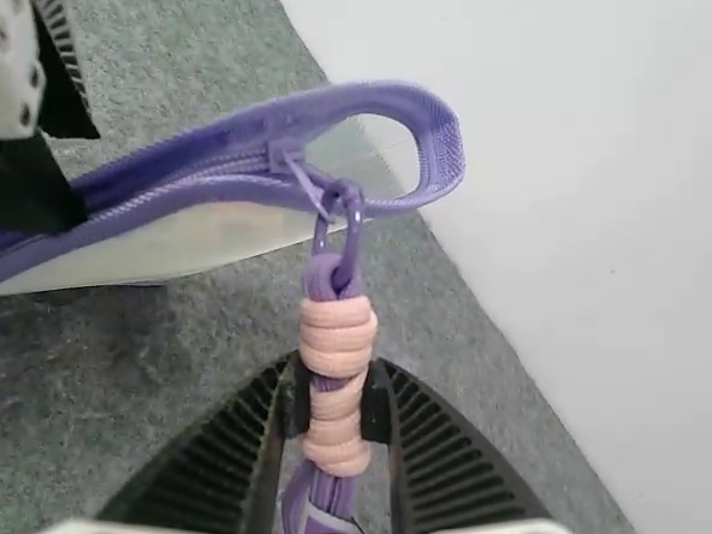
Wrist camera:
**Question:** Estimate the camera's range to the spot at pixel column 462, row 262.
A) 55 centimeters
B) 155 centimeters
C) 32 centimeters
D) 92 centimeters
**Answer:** A

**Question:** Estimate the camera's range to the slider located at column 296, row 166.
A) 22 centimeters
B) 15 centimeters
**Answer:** B

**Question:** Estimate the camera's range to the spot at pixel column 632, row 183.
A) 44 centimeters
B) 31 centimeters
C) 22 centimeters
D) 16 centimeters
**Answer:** A

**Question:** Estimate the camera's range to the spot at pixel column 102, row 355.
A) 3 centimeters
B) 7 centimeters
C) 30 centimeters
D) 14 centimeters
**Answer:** C

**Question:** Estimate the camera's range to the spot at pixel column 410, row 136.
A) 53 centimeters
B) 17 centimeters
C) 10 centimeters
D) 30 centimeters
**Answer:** A

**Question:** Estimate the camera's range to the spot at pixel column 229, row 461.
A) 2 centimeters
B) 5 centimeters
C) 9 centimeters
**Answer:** C

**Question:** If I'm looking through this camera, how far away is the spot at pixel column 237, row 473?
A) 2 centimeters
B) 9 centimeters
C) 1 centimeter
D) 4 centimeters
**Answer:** B

